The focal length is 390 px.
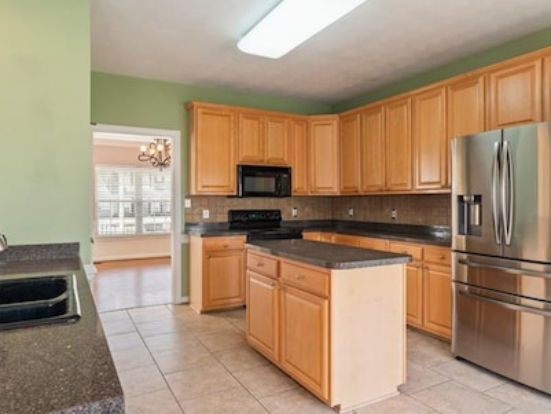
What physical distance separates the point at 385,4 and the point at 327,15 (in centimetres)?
48

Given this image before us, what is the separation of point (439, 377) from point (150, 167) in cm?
760

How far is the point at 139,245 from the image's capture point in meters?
8.80

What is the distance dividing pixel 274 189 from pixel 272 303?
239cm

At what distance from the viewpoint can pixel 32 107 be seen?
8.17ft

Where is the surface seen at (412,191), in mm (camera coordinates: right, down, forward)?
(1467, -166, 4130)

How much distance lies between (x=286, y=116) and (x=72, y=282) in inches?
153

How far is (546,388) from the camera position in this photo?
2.52 meters

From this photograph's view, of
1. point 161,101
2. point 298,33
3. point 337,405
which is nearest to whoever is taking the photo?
point 337,405

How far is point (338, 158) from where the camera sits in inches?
208

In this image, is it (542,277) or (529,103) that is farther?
(529,103)

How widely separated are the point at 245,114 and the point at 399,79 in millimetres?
1938

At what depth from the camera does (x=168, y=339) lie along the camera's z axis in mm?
3679

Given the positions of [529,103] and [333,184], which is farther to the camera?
[333,184]

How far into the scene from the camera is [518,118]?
3088mm

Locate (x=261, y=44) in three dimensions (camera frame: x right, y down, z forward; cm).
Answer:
(-11, -134, 317)

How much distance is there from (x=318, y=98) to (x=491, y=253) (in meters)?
3.48

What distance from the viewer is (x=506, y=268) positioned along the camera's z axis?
2.73 m

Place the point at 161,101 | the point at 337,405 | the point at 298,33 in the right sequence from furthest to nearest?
the point at 161,101, the point at 298,33, the point at 337,405

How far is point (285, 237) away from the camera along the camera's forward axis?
490cm

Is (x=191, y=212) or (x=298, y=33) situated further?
(x=191, y=212)

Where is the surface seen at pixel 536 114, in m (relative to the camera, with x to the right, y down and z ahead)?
(2.02, -0.72, 2.96)

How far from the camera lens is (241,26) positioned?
3204 millimetres
